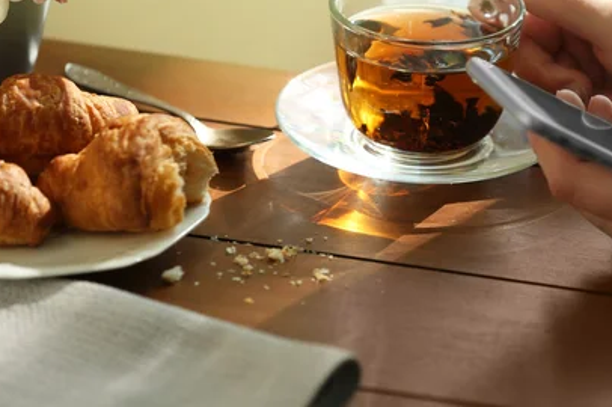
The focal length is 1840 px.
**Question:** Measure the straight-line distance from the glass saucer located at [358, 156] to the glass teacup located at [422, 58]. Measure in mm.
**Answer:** 66mm.

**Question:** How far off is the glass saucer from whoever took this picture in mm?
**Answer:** 944mm.

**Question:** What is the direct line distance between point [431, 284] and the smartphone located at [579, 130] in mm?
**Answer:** 98mm.

